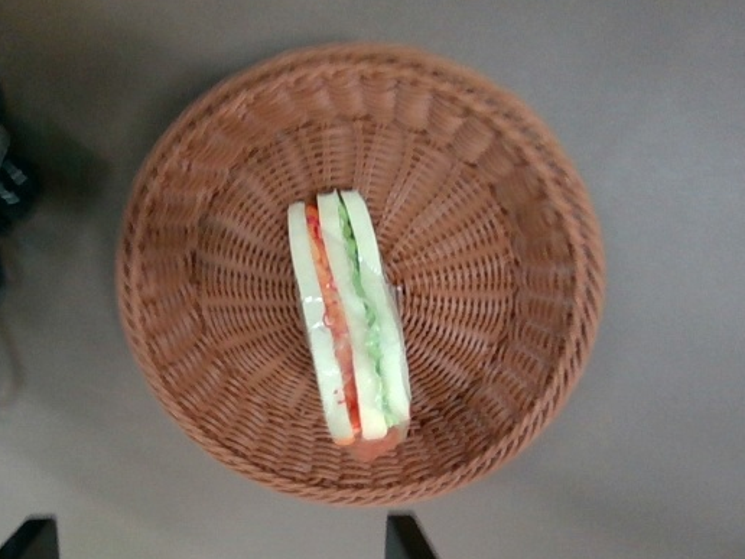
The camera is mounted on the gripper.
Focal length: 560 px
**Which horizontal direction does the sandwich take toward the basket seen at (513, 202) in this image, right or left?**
right

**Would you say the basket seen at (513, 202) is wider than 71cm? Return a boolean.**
false

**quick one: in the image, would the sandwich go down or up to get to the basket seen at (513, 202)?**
up

